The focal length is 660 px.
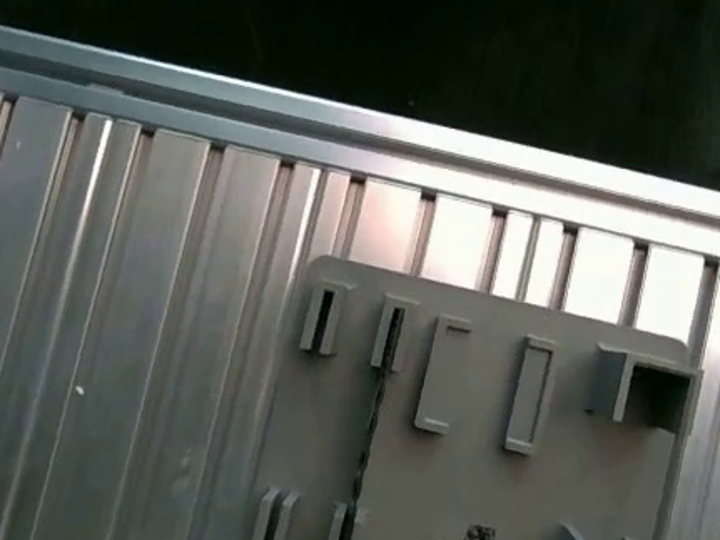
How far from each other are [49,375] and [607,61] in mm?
1115

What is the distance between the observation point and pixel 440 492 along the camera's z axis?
1.117 ft

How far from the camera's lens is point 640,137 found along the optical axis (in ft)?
3.817

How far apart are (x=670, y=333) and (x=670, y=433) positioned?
53mm

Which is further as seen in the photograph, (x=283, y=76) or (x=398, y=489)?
(x=283, y=76)

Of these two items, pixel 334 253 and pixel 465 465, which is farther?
pixel 334 253

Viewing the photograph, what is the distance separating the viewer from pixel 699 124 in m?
1.162

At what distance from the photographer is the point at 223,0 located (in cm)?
124.7

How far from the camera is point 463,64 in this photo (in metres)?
1.198

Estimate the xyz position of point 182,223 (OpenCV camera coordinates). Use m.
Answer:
(-0.096, -0.025, 0.368)

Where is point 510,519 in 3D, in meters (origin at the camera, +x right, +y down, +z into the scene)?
(0.078, 0.130, 0.337)

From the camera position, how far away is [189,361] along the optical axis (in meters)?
0.360

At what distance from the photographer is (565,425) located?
339 mm

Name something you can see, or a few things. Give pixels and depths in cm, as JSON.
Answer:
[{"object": "thin dark strip", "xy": [370, 435], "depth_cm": 33.5}]

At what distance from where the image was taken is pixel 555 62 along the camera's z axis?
3.897ft

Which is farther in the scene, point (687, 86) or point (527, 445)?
point (687, 86)

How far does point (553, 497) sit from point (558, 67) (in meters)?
1.013

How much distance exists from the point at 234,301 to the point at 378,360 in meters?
0.088
